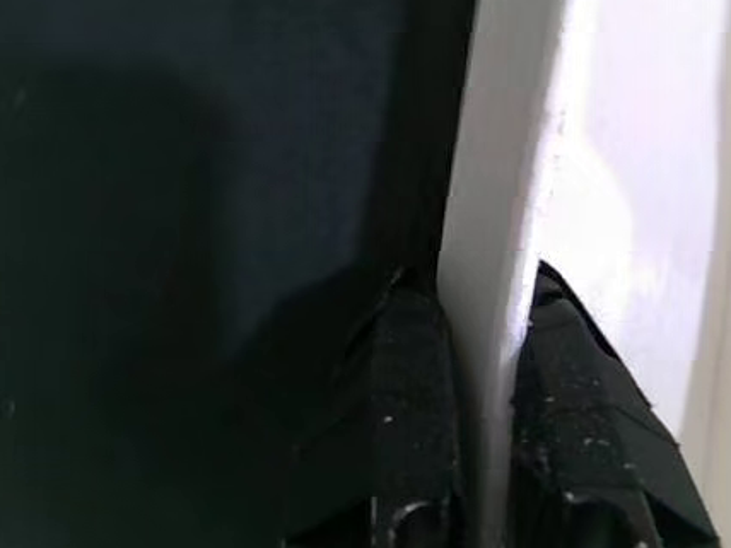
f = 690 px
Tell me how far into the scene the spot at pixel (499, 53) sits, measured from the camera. Roughly 7.6 centimeters from the viewpoint.
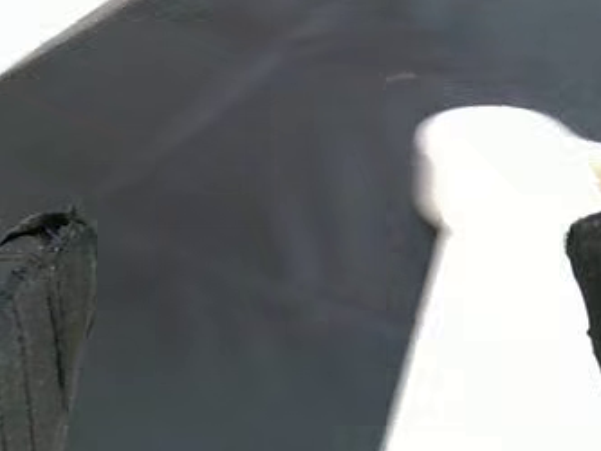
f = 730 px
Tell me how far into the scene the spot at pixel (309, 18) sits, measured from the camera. Roughly 46.8 centimeters from the viewpoint.
